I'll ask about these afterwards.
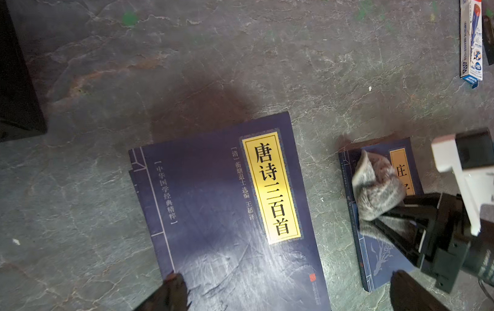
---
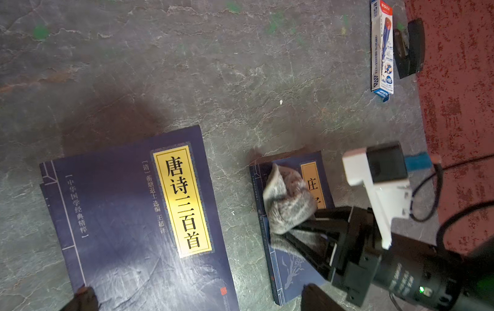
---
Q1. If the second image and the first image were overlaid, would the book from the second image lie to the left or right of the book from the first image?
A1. Left

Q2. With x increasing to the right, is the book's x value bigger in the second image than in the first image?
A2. No

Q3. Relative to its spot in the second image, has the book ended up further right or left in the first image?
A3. Right

